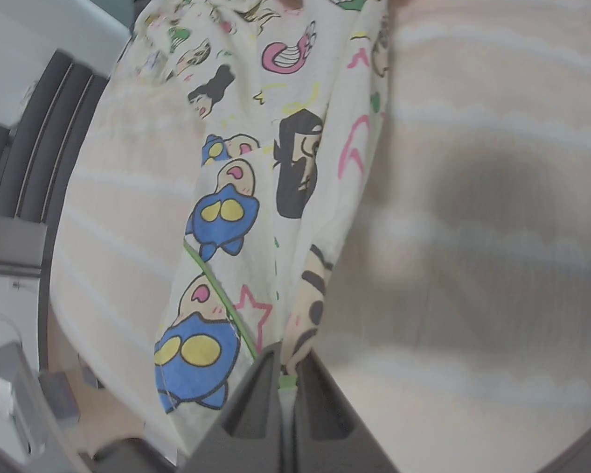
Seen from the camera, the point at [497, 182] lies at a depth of 11 centimetres.
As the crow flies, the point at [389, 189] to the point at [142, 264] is 22 centimetres.
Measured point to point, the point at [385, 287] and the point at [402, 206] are 5 centimetres apart.
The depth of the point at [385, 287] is 13 centimetres.
